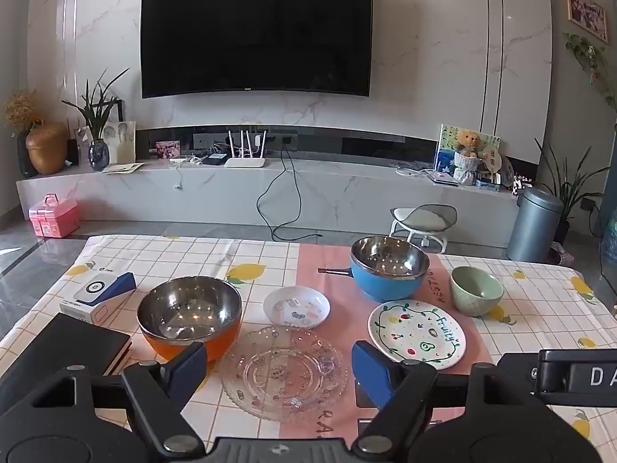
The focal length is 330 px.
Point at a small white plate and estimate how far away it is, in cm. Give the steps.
Pixel: (303, 308)
Endpoints: (263, 302), (329, 310)
Apparent size = √((329 − 263)² + (310 − 302)²) = 66 px
True size ≈ 9.6 cm
Depth = focal length × true size / apparent size = 330 × 9.6 / 66 = 48.0 cm
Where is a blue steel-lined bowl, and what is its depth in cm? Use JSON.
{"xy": [382, 279], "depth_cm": 44.6}
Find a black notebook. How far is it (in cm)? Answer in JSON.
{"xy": [67, 341], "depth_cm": 36.0}
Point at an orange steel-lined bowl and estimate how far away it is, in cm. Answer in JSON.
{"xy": [182, 311], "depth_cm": 39.7}
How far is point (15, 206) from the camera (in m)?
1.809
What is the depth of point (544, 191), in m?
1.381
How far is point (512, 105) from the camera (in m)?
1.343
